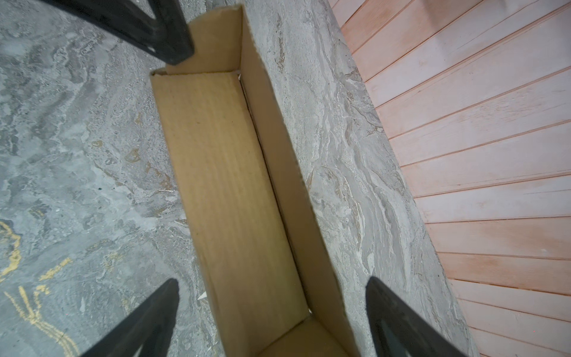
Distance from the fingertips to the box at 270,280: 0.9in.
